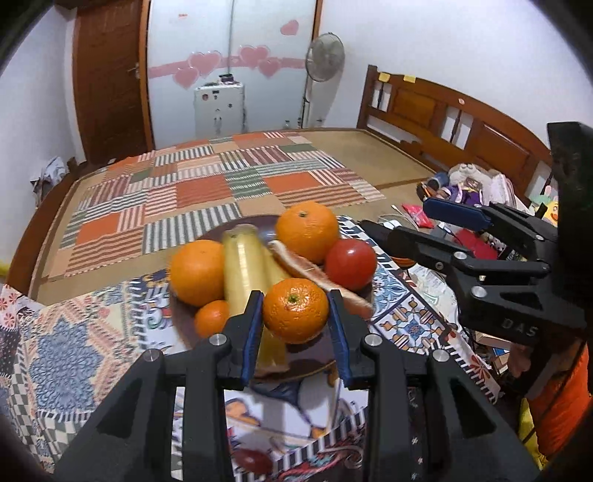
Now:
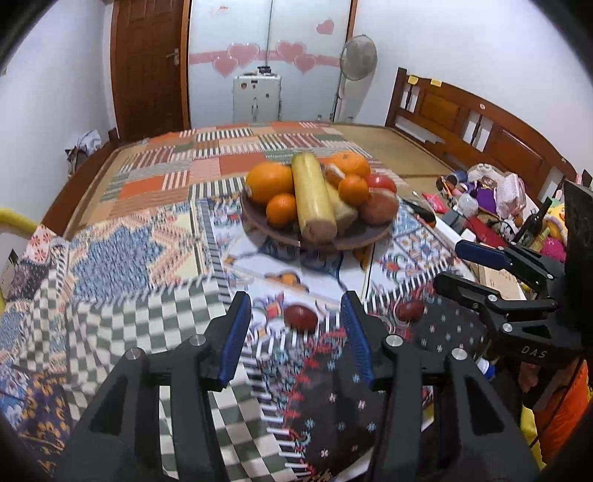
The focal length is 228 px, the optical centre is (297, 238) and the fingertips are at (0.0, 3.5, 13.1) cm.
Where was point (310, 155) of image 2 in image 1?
[245, 234]
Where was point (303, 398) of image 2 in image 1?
out of view
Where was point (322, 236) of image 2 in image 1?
[267, 372]
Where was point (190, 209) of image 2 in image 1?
[122, 298]
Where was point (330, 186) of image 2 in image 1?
[279, 271]
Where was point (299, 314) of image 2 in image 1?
[249, 462]
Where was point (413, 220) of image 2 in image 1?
[397, 283]
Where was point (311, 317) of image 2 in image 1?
[264, 462]
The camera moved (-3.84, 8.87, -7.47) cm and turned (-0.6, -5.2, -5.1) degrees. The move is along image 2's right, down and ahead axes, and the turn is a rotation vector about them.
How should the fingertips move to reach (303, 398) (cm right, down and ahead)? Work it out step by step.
Same point in image 1: out of view, so can't triangulate
Depth by eye ≈ 13.4 cm
Right of the camera ≈ 0.4 cm
Down from the camera ≈ 11.4 cm
Offset = (right, down, depth) − fingertips = (0.4, 11.4, 13.4) − (0.0, 3.5, 13.1) = (0.4, 7.9, 0.3) cm
If I closed now, would that point be between the fingertips? no
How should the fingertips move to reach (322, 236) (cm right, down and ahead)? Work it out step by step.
Same point in image 1: (267, 372)
Lens distortion: too large to triangulate
Depth by eye ≈ 20.9 cm
Right of the camera = (x − centre x) × depth / focal length = (322 − 297) × 20.9 / 228 = 2.3 cm
Down from the camera = (y − centre y) × depth / focal length = (236 − 238) × 20.9 / 228 = -0.2 cm
Offset = (right, down, depth) − fingertips = (2.3, -0.2, 20.9) − (0.0, 3.5, 13.1) = (2.3, -3.7, 7.8) cm
If I closed now, would that point be between the fingertips? no
